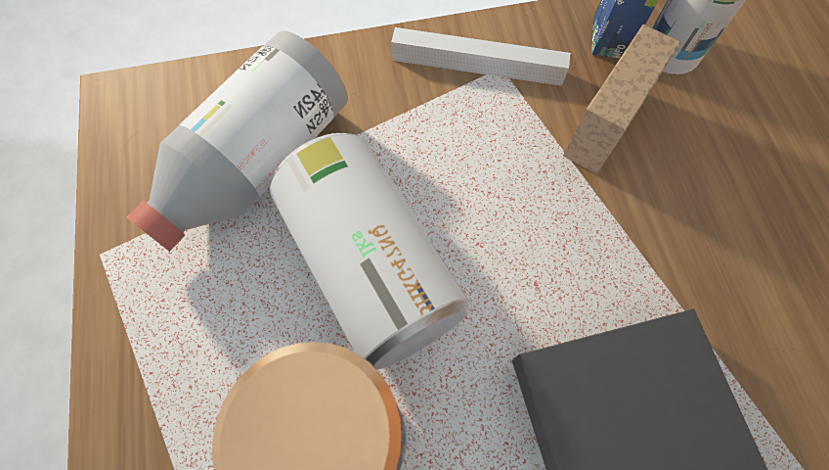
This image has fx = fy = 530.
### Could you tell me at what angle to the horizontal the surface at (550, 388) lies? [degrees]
0°

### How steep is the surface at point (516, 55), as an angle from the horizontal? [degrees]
2°

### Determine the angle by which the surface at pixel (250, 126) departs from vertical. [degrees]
60°

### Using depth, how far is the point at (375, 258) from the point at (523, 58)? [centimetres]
19.5 cm

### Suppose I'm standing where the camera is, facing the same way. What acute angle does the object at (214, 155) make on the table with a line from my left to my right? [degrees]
54°

